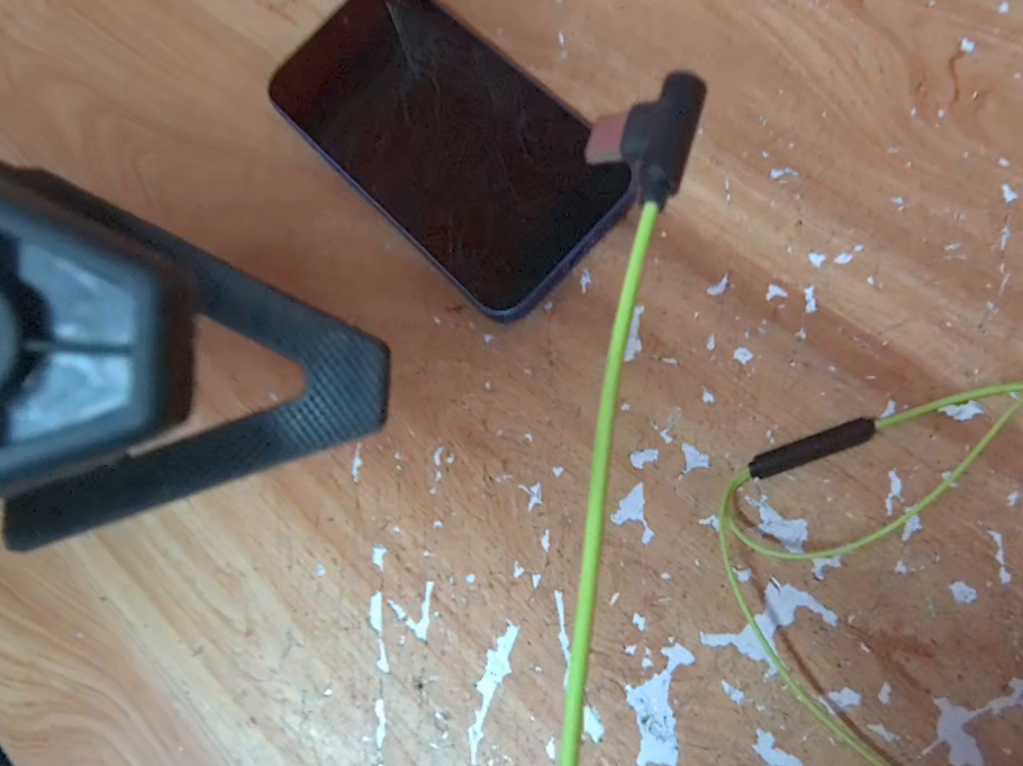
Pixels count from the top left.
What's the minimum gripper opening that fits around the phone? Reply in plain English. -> Edge to edge, the phone spans 0.07 metres.
